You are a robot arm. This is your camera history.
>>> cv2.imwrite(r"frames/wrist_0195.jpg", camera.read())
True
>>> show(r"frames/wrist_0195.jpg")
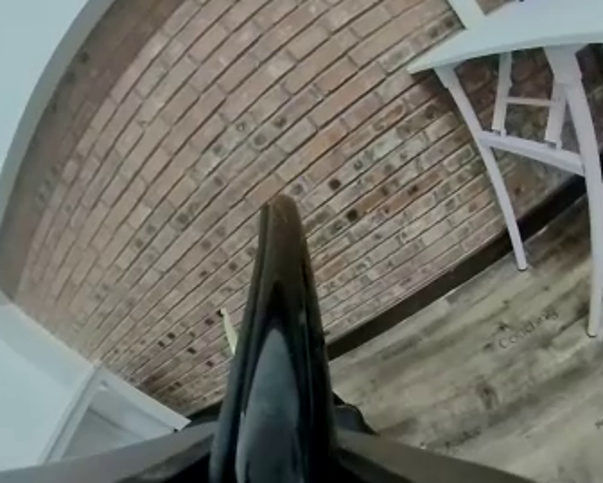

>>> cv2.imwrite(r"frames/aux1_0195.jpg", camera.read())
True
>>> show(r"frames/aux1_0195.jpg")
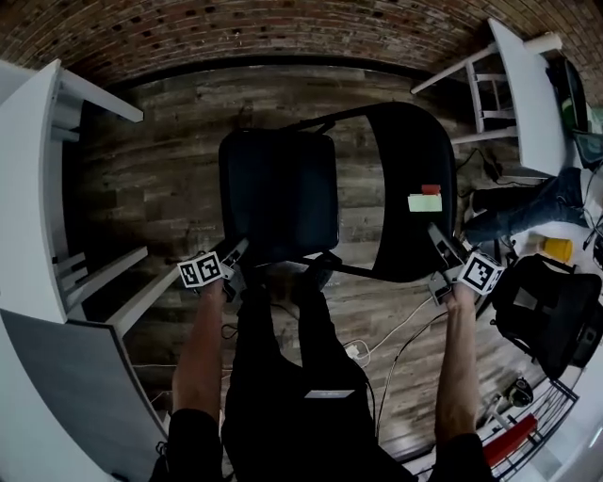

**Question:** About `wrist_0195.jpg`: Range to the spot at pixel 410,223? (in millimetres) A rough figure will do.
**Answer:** That's 862 millimetres.

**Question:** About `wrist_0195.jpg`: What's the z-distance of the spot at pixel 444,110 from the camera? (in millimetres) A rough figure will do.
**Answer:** Its depth is about 726 millimetres.

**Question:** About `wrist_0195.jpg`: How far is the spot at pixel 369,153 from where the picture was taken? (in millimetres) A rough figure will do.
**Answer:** I'd estimate 771 millimetres.

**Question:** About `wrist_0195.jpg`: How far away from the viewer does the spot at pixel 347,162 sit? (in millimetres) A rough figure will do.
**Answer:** Somewhere near 780 millimetres.

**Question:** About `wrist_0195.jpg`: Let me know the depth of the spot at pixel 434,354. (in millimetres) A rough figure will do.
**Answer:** Approximately 809 millimetres.

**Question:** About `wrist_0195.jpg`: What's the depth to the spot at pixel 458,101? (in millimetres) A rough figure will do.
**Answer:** Estimated at 609 millimetres.

